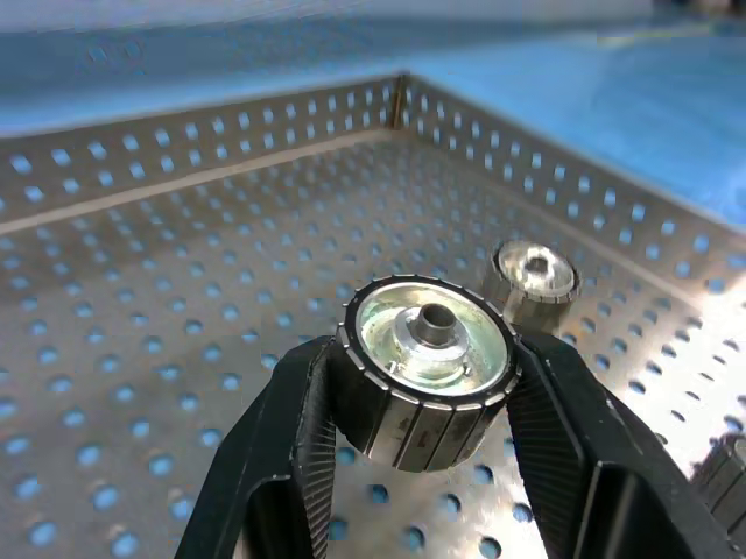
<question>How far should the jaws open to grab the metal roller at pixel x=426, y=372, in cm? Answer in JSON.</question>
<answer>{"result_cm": 3.4}</answer>
